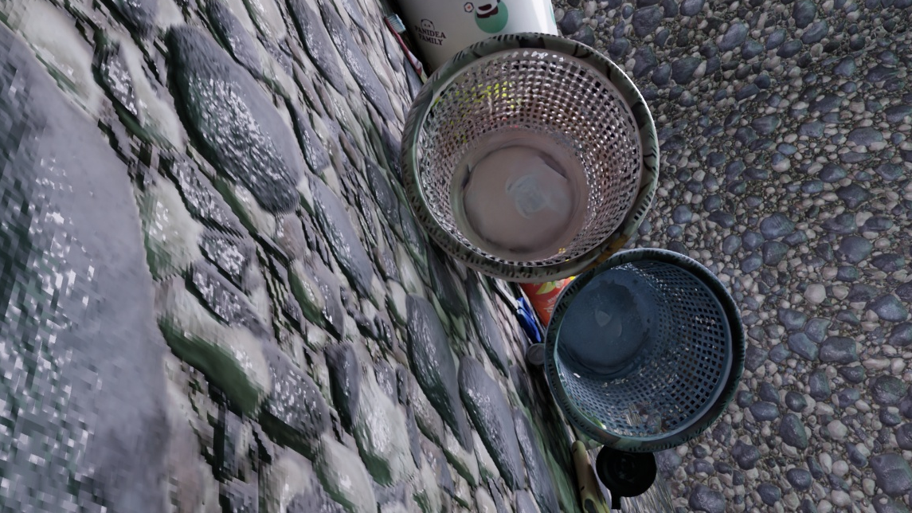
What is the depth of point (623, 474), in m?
0.91
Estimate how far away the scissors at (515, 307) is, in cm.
93.1
